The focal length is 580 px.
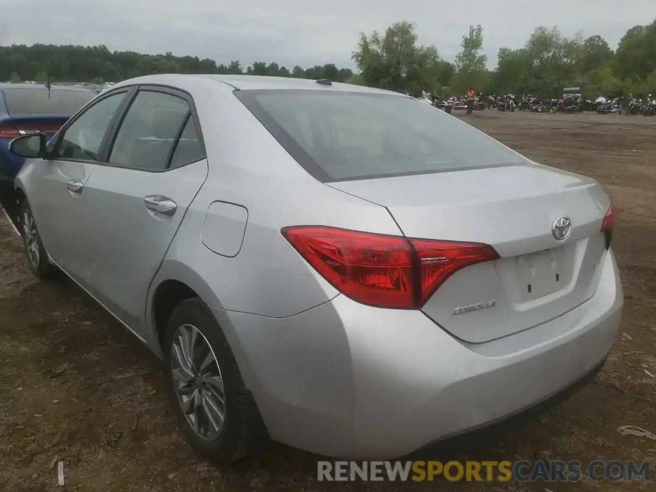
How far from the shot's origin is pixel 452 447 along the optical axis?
1826mm

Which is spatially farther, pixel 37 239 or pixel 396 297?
pixel 37 239

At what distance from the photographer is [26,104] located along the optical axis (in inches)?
265

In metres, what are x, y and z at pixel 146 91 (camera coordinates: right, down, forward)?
(-0.94, -0.80, 3.01)

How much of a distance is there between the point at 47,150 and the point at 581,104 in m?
50.2

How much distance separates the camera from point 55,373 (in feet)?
10.2

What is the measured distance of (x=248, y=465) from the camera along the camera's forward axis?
94.1 inches

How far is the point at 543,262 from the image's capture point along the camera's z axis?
6.54 ft

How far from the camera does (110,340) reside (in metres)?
3.51

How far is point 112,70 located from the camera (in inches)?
1367

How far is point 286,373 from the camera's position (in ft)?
6.12

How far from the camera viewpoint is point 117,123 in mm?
3146

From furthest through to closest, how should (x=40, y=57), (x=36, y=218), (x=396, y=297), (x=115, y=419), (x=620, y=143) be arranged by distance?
(x=40, y=57)
(x=620, y=143)
(x=36, y=218)
(x=115, y=419)
(x=396, y=297)

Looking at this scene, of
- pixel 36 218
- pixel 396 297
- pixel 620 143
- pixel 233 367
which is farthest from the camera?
pixel 620 143

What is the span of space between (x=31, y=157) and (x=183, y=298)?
2.13 meters

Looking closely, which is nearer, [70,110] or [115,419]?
[115,419]

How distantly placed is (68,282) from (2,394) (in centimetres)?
170

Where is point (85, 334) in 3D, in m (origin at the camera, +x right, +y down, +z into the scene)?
(-1.50, 0.55, 3.58)

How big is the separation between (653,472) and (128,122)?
296 centimetres

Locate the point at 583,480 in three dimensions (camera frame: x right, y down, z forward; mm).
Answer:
(1044, 957, 2380)

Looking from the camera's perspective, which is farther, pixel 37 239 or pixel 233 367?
pixel 37 239

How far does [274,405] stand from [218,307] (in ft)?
1.29

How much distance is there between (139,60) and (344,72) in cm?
4571
